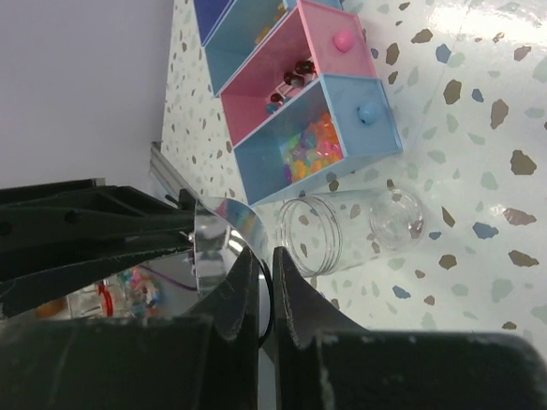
The depth of the spot at pixel [283, 51] is 0.39 metres.
The depth of the spot at pixel [498, 307] is 0.28 metres.
The depth of the spot at pixel [294, 54] is 0.40 metres.
